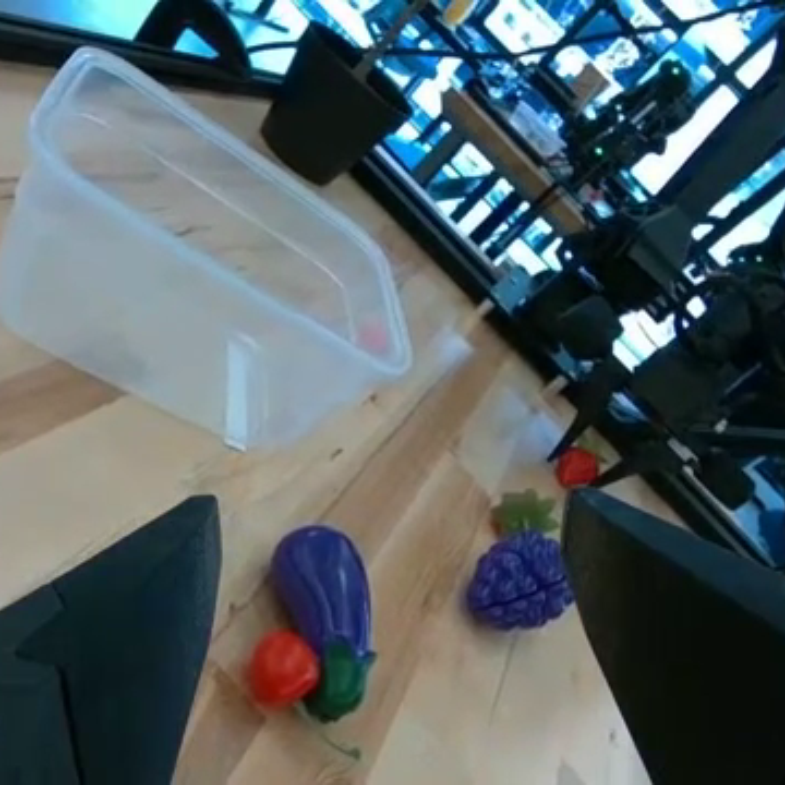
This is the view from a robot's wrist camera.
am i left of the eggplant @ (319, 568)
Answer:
No.
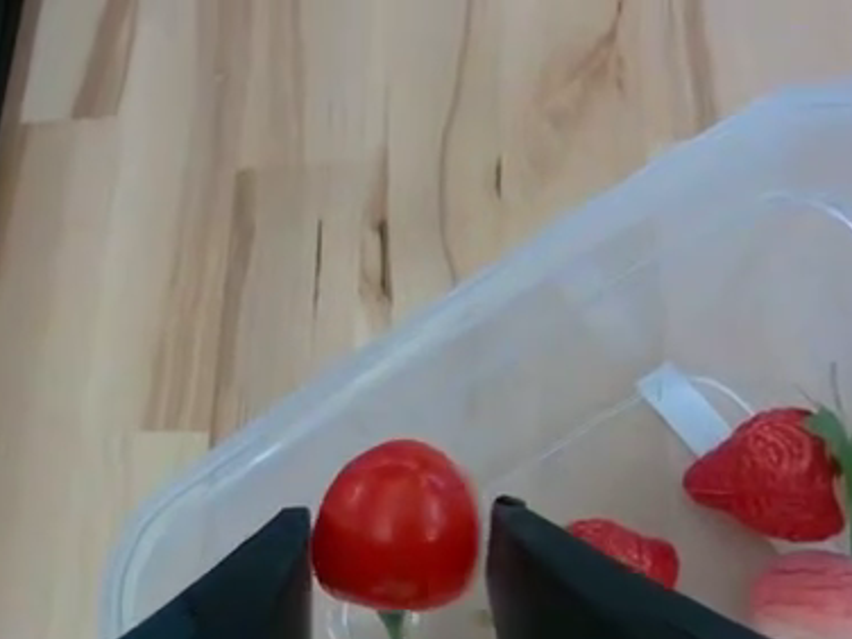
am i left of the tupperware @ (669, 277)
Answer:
Yes.
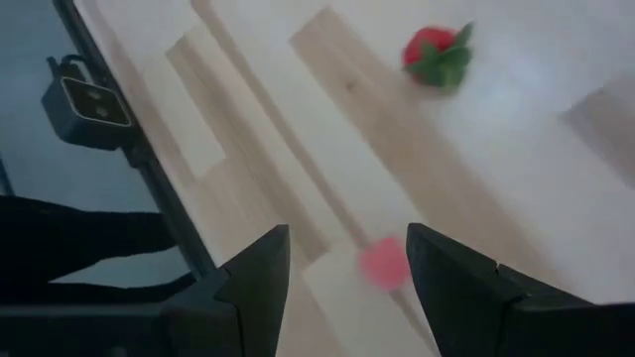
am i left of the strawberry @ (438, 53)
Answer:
Yes.
